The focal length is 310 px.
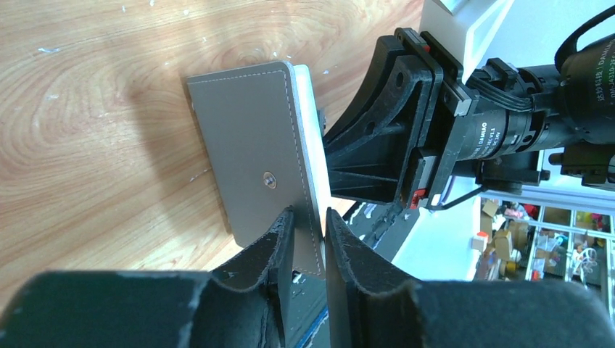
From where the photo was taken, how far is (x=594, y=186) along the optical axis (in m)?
0.225

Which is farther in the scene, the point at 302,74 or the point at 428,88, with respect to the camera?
the point at 428,88

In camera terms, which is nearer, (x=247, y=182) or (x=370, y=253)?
(x=370, y=253)

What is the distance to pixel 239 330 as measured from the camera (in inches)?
1.74

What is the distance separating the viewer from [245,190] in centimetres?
17.6

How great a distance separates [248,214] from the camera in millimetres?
184

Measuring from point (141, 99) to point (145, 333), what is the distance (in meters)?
0.154

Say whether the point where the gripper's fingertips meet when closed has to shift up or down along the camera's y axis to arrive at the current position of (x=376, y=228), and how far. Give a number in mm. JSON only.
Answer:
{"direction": "down", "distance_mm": 44}

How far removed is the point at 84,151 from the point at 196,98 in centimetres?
5.9

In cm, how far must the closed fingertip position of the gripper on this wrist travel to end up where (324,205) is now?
0.8

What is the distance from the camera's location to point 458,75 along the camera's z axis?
156 millimetres

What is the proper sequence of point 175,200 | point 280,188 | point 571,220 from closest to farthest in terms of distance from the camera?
1. point 280,188
2. point 175,200
3. point 571,220

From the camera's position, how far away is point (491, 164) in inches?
16.10

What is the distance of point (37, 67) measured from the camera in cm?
12.5

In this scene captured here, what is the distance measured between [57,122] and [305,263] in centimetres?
12.9

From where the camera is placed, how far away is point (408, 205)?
0.215 metres

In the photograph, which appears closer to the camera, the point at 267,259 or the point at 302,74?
the point at 267,259

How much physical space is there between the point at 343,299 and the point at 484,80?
0.174m

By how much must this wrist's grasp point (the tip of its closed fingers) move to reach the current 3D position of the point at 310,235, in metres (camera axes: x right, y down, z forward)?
(0.000, 0.011, 0.005)

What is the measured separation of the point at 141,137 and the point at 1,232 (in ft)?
0.216

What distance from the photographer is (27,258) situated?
12.9cm

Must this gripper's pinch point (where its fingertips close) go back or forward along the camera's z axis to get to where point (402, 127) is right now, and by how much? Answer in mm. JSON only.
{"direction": "forward", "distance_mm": 31}

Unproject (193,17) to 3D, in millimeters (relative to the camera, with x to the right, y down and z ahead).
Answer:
(-66, -89, 172)

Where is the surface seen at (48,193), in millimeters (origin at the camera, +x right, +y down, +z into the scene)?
(-113, 7, 132)

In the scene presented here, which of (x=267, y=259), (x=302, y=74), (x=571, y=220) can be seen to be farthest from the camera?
(x=571, y=220)

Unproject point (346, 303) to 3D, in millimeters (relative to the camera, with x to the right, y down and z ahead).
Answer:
(6, 24, 60)
